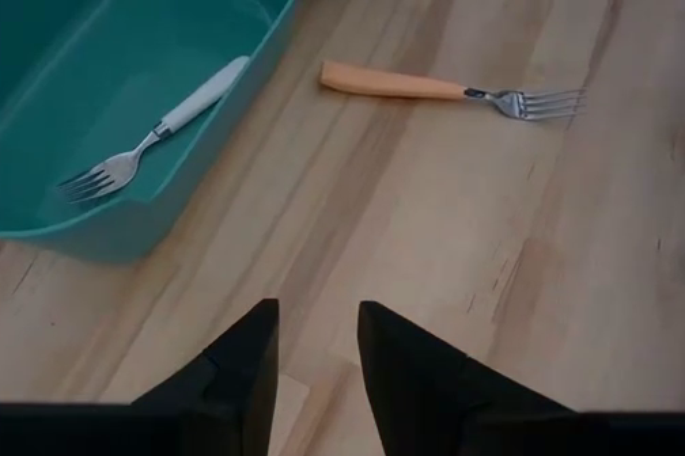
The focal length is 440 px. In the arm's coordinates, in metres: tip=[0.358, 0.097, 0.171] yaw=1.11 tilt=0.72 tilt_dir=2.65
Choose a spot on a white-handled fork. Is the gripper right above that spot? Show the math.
White-handled fork: pixel (155, 129)
Where the gripper would land: (295, 381)
Gap right in the picture: about -0.099 m
Gap up in the picture: about 0.168 m
Picture right, in the arm's axes = (cos(yaw), sin(yaw)) = (cos(1.11), sin(1.11)) = (0.445, 0.896)
Picture up, in the arm's axes = (-sin(yaw), cos(yaw)) = (-0.896, 0.445)
Move = gap right * picture right + gap up * picture up = -0.099 * (0.445, 0.896) + 0.168 * (-0.896, 0.445) = (-0.195, -0.014) m
Target = tip + move = (0.358, 0.097) + (-0.195, -0.014) = (0.163, 0.083) m
Distance to move = sqrt((-0.195)^2 + (-0.014)^2) = 0.196 m
Lined up (within 0.02 m)? 0.196 >= 0.02, so no
